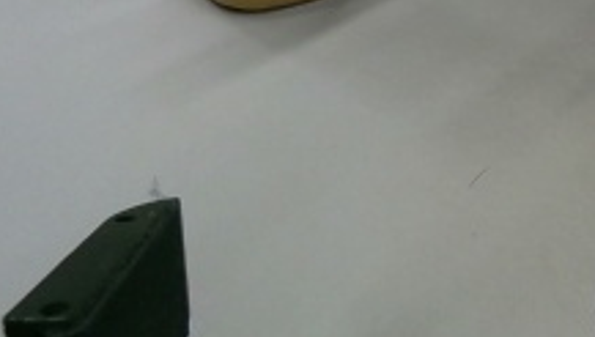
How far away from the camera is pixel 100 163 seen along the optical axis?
213mm

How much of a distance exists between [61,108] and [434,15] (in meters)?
0.171

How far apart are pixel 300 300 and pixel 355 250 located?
0.083 feet

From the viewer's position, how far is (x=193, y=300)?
0.576 feet

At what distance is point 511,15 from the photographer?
11.31 inches

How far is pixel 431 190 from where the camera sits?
207mm

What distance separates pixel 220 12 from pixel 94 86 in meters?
0.071

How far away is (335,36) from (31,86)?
0.416 ft

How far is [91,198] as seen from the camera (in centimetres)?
20.2

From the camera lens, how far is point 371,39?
26.8cm

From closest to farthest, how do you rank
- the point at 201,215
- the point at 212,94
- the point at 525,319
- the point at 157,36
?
the point at 525,319 → the point at 201,215 → the point at 212,94 → the point at 157,36

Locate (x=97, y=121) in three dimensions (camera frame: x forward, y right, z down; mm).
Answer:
(227, -73, -17)

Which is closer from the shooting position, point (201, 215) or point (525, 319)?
point (525, 319)

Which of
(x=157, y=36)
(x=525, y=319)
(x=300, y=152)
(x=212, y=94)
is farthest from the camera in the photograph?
(x=157, y=36)

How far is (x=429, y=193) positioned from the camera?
206 millimetres

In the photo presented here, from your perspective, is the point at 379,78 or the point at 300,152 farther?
the point at 379,78

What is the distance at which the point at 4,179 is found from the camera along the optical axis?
20.7 centimetres

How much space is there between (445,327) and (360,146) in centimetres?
7.8

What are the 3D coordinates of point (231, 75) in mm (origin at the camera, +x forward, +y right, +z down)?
(248, -26, -38)

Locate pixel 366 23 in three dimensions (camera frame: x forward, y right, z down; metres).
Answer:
(0.277, 0.032, -0.068)

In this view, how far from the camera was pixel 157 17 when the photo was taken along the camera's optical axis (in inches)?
10.80

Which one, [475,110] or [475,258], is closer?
[475,258]

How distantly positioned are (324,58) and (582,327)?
14.8 centimetres
